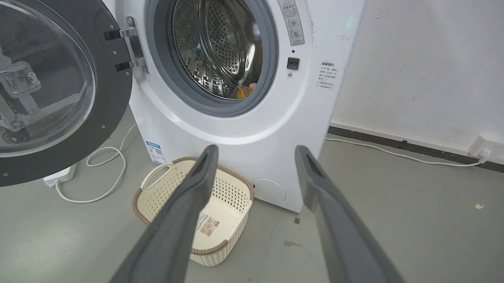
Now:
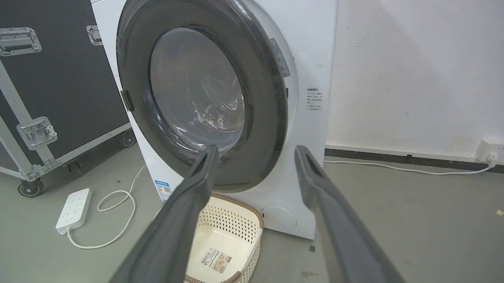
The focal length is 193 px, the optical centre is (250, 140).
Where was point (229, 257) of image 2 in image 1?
[217, 221]
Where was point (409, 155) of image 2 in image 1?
[405, 140]
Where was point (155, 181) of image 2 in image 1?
[146, 142]
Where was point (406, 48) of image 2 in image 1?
[429, 28]
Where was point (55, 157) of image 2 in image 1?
[40, 107]
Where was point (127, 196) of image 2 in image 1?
[117, 153]
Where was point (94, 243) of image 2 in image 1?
[83, 198]
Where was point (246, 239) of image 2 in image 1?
[235, 206]
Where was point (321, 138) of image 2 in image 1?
[326, 119]
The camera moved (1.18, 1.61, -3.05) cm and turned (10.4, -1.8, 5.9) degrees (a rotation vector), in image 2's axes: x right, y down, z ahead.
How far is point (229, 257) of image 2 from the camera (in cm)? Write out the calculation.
In image 1: (217, 221)
Lens distortion: small
Without the rotation = (217, 221) rotated by (-10.4, 1.8, -5.9) degrees = (231, 269)
Disparity in y = 269 − 257 = 12 px
Pixels from centre = 269 − 140 = 129 px
Depth = (focal length × move down − pixels from centre × move ahead) ÷ disparity = (193 × 1.61 − 129 × (-3.05)) ÷ 12 = (310.73 − (-393.45)) ÷ 12 = 704.18 ÷ 12 = 58.7 cm
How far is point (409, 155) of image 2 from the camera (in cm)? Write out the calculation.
In image 1: (405, 140)
Lens distortion: small
Without the rotation = (405, 140) rotated by (-10.4, 1.8, -5.9) degrees = (418, 159)
Disparity in x = 418 − 409 = 9 px, too small to triangulate
Estimated depth ≈ 87.8 cm
